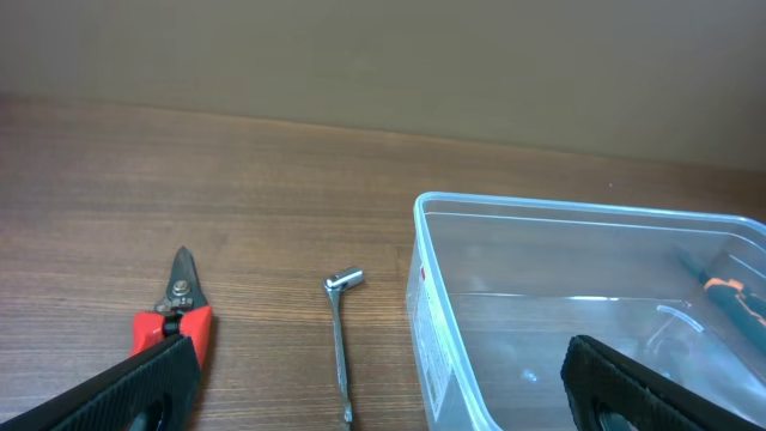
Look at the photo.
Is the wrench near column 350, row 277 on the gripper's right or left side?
Left.

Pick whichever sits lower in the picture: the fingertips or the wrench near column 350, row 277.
The fingertips.

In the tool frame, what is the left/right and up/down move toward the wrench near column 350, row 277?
Left: 28 millimetres, down: 117 millimetres.

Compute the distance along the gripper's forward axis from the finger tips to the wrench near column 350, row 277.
Around 201 millimetres.

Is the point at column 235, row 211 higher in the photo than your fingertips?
Yes.

